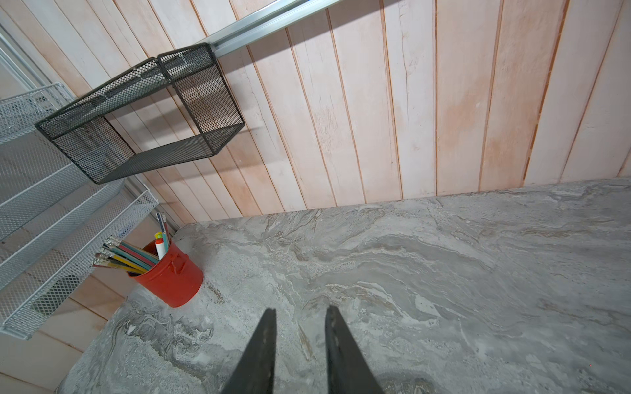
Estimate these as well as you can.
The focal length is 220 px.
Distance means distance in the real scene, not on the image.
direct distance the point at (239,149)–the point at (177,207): 343 millimetres.
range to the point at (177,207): 710 millimetres.
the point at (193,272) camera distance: 497 millimetres.
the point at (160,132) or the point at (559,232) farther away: The point at (160,132).
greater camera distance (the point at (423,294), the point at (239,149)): The point at (239,149).
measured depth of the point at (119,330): 493 millimetres.
